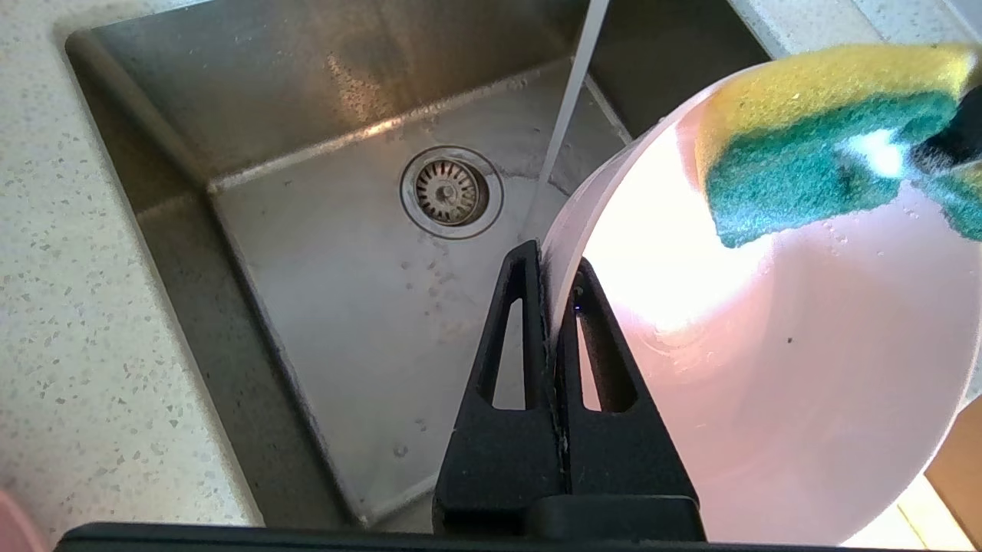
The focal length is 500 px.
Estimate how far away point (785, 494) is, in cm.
14.5
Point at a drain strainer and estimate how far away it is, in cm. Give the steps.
Pixel: (451, 194)
Edges: (400, 192), (502, 192)
Apparent size = 502 - 400 = 102 px
Actual size ≈ 11.4 cm
Distance = focal length × actual size / apparent size = 500 × 11.4 / 102 = 55.9 cm
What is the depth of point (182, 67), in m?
0.351
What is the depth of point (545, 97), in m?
0.597
